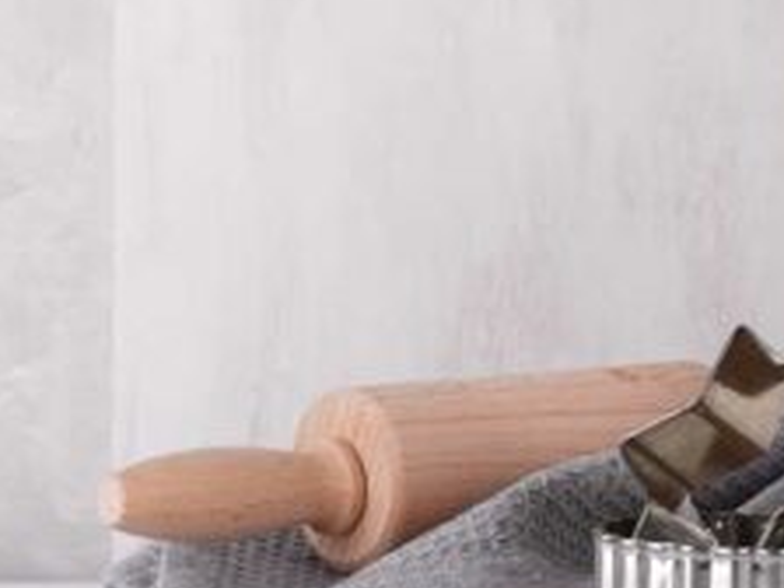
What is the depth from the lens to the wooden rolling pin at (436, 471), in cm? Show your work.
Edges: (172, 539), (680, 364)
True span across the view ≈ 11.6 cm
Span in pixels = √((680 - 172)² + (539 - 364)²) = 537 px
Focal length ≈ 6380 px
Depth = focal length · true span / span in pixels = 6380 · 11.6 / 537 = 137.8 cm
